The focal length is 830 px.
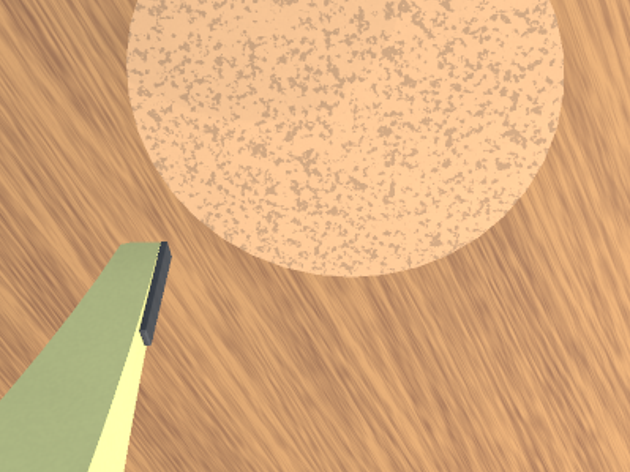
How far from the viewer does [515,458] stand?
0.821 feet

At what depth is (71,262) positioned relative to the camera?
22.9 cm

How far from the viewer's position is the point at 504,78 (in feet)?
0.610

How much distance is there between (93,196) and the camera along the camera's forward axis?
21.7 centimetres

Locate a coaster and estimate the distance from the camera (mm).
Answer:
(345, 68), 189 mm

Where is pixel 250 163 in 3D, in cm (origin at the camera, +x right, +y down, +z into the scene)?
(-1.6, -1.8, 20.3)

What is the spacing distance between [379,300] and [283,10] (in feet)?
0.274

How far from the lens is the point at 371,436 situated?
0.823 ft

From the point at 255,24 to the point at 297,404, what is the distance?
115 millimetres

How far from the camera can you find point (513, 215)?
0.208 m

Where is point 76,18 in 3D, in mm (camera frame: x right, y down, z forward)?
(-55, -50, 193)

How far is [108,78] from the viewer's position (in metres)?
0.200

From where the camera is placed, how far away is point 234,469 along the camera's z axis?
0.263 m
